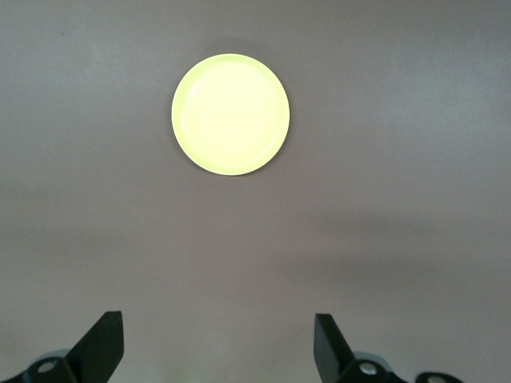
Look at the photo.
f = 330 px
In 3D, how far are the fingertips from the yellow plate at column 231, row 113 (millimeters)? Just the number. 413
